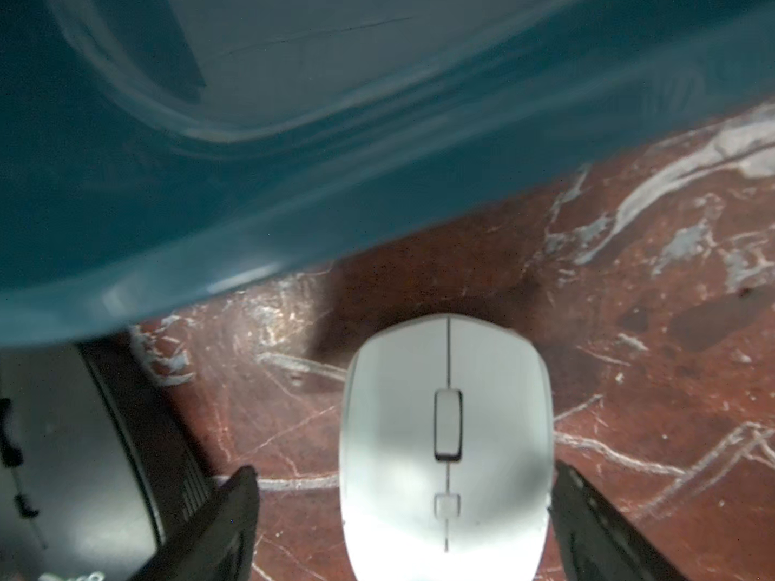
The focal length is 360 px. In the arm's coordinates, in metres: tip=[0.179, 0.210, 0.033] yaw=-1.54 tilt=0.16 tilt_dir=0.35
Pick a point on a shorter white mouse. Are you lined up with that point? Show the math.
Shorter white mouse: at (446, 463)
Spot straight below the gripper: (407, 486)
Offset right in the picture: about 0.009 m
Offset up in the picture: about 0.007 m
Picture right, in the arm's axes = (cos(yaw), sin(yaw)) = (cos(-1.54), sin(-1.54)) = (0.031, -1.000)
Picture up, in the arm's axes = (-sin(yaw), cos(yaw)) = (1.000, 0.031)
Move = offset right * picture right + offset up * picture up = 0.009 * (0.031, -1.000) + 0.007 * (1.000, 0.031) = (0.007, -0.009) m
Target = tip + move = (0.179, 0.210) + (0.007, -0.009) = (0.186, 0.201) m
Distance to move = sqrt(0.007^2 + (-0.009)^2) = 0.011 m
Lined up (within 0.02 m)? 0.011 < 0.02, so yes
